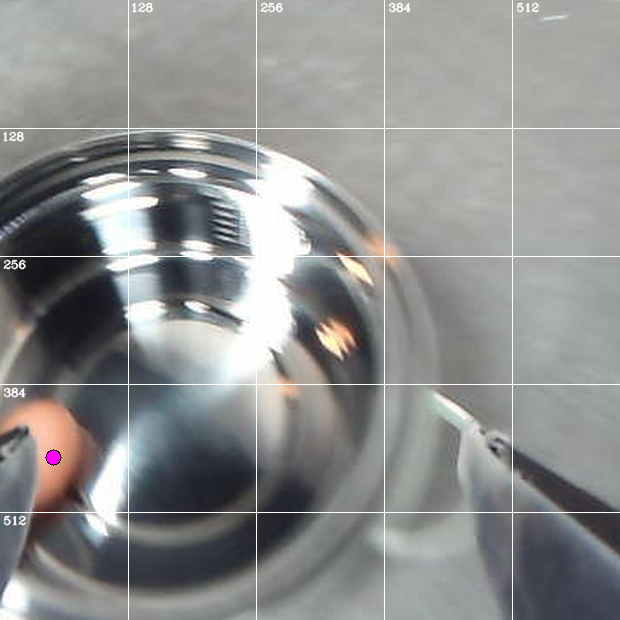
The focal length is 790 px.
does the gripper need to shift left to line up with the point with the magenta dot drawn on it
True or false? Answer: True
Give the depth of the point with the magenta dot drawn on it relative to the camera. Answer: 0.382 m
